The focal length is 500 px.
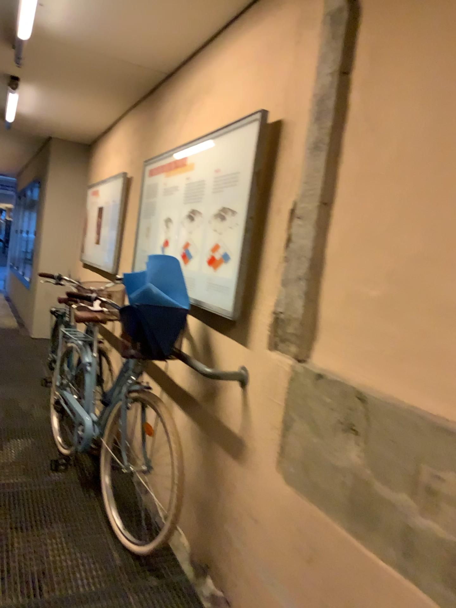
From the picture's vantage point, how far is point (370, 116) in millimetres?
1629

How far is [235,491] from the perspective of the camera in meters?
2.06

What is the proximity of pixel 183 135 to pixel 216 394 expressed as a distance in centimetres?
164

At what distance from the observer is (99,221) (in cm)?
487

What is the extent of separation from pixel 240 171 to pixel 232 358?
0.83 meters

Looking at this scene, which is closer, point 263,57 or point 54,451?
point 263,57

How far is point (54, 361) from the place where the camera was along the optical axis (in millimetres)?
3285

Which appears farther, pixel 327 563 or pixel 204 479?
pixel 204 479

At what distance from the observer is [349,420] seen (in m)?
1.53

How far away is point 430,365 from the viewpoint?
135cm

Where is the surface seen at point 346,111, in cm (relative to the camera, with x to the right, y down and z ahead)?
(42, -65, 176)

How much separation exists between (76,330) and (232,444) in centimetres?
148

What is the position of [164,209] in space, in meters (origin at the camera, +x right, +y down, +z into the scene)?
(-0.40, -0.56, 3.18)

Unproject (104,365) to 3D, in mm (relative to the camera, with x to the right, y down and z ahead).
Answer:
(-726, 405, 2963)

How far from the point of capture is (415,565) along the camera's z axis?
123cm

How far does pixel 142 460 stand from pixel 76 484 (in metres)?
0.77

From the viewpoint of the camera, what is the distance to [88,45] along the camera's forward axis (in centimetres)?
314

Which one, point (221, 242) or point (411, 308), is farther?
point (221, 242)

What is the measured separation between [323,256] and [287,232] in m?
0.23

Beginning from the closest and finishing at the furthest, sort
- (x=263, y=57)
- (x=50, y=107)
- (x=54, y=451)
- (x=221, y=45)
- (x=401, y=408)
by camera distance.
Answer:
(x=401, y=408) → (x=263, y=57) → (x=221, y=45) → (x=54, y=451) → (x=50, y=107)

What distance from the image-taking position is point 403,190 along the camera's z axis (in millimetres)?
1467

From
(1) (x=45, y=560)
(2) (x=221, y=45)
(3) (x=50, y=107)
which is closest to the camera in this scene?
(1) (x=45, y=560)

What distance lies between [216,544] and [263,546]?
0.41m
